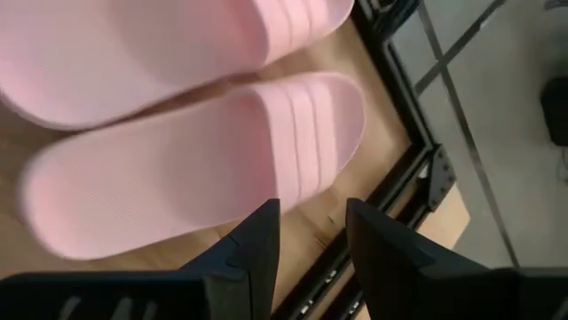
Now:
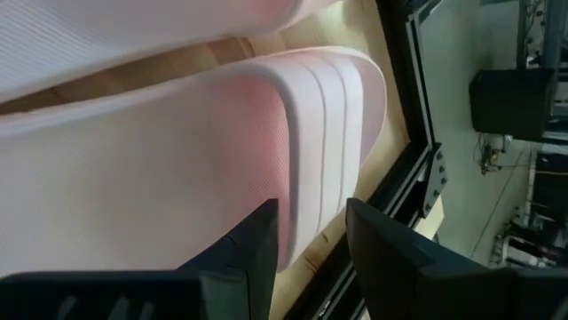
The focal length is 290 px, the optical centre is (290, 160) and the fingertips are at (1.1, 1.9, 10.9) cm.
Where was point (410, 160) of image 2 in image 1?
[409, 159]
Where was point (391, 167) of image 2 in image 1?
[394, 167]
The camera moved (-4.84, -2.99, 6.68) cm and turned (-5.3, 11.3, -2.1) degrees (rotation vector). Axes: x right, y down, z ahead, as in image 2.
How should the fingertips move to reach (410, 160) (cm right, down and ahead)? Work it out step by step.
Same point in image 1: (409, 159)
Lens distortion: small
Without the rotation = (409, 159) rotated by (5.3, -11.3, 2.1) degrees = (347, 136)
Shift in x = 347 - 410 = -63 px
Pixels from centre = 347 - 290 = 57 px
Depth = (focal length * move right - pixels from centre * move ahead) / shift = (290 * (-4.84) - 57 * 6.68) / (-63) = (-1403.6 - 380.76) / (-63) = -1784.36 / (-63) = 28.3 cm
Right of the camera = (x - centre x) * depth / focal length = (410 - 290) * 28.3 / 290 = 11.7 cm
Down from the camera = (y - centre y) * depth / focal length = (160 - 160) * 28.3 / 290 = 0.0 cm
Offset = (right, down, depth) - fingertips = (11.7, 0.0, 28.3) - (1.1, 1.9, 10.9) = (10.6, -1.9, 17.4) cm
Between the fingers? no
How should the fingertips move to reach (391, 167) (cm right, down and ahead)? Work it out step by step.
Same point in image 1: (394, 167)
Lens distortion: small
Without the rotation = (394, 167) rotated by (5.3, -11.3, 2.1) degrees = (333, 143)
Shift in x = 333 - 391 = -58 px
Pixels from centre = 333 - 290 = 43 px
Depth = (focal length * move right - pixels from centre * move ahead) / shift = (290 * (-4.84) - 43 * 6.68) / (-58) = (-1403.6 - 287.24) / (-58) = -1690.84 / (-58) = 29.2 cm
Right of the camera = (x - centre x) * depth / focal length = (391 - 290) * 29.2 / 290 = 10.2 cm
Down from the camera = (y - centre y) * depth / focal length = (167 - 160) * 29.2 / 290 = 0.7 cm
Offset = (right, down, depth) - fingertips = (10.2, 0.7, 29.2) - (1.1, 1.9, 10.9) = (9.1, -1.2, 18.3) cm
Between the fingers? no
